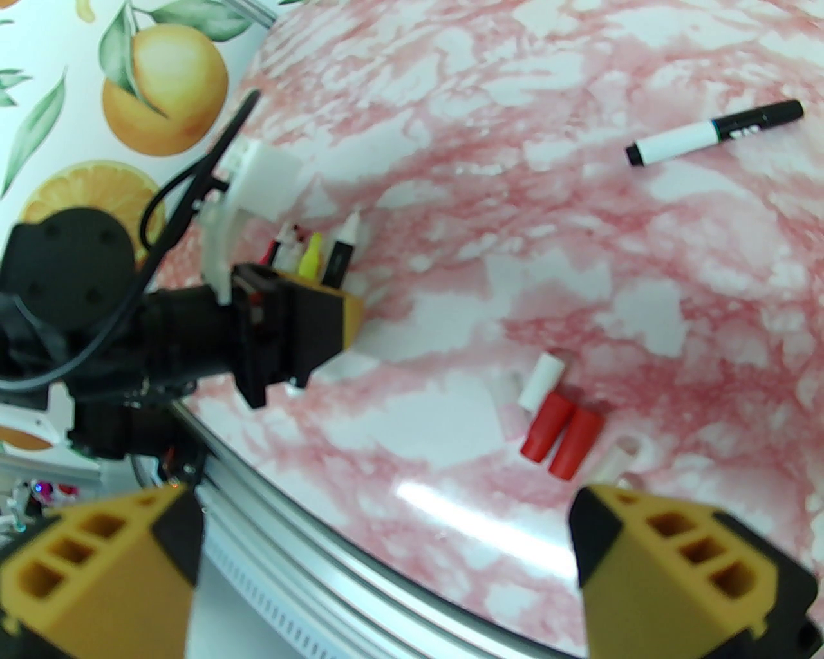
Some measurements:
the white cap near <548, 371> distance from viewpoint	8.5 inches
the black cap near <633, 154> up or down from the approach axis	up
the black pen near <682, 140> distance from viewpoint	7.4 inches
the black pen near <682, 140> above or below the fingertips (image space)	above
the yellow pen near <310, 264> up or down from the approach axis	down
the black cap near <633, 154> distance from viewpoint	8.2 inches
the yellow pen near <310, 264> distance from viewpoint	14.3 inches
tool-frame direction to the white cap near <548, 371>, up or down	down
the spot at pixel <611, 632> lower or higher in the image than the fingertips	lower
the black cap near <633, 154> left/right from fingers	5.6 inches right
